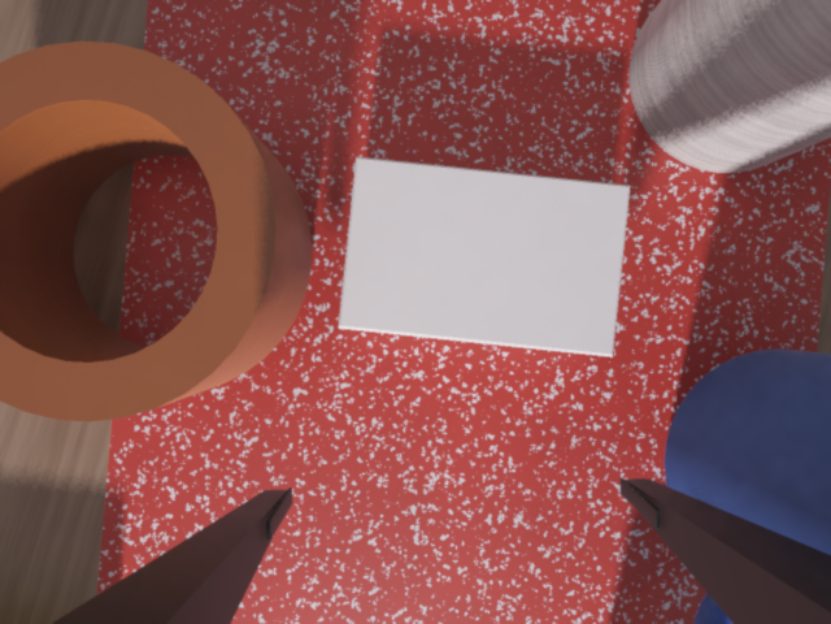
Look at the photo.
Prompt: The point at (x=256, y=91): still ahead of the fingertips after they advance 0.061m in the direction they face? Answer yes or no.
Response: No.

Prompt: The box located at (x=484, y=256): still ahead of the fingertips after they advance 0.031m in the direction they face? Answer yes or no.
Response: No.

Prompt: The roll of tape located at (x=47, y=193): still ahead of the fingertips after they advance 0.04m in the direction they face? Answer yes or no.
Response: No.

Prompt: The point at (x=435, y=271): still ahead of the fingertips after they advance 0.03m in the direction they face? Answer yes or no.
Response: No.

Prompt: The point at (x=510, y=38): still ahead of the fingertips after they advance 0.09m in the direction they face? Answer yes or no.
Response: No.

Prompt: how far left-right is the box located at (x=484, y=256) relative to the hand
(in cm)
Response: Right: 1.1cm.

